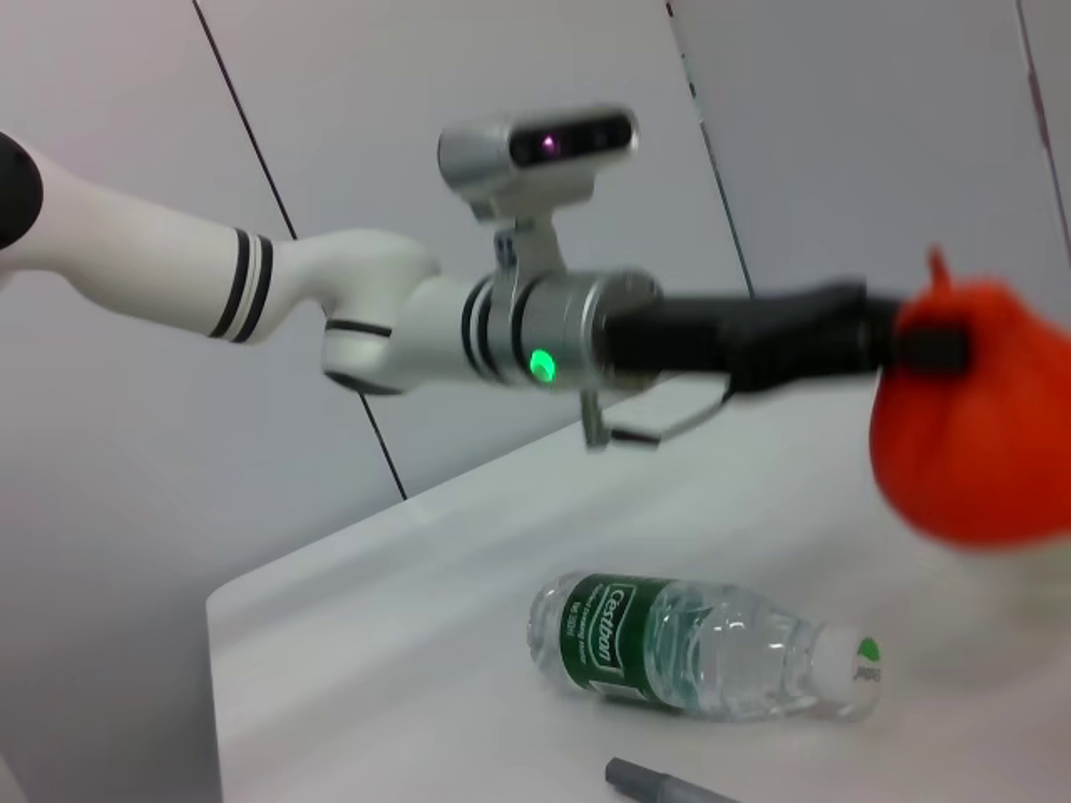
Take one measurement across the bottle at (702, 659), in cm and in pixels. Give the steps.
True size ≈ 5.8 cm
Opposite edges: (692, 711), (718, 586)
Size in pixels = √((718 − 692)² + (711 − 586)²) = 128 px
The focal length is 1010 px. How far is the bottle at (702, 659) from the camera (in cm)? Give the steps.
Distance = focal length × true size ÷ size in pixels = 1010 × 5.8 ÷ 128 = 45.8 cm
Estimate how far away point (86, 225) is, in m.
0.515
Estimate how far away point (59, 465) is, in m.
0.854
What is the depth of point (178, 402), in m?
0.882
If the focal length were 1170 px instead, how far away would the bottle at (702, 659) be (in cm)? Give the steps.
Distance = focal length × true size ÷ size in pixels = 1170 × 5.8 ÷ 128 = 53.0 cm
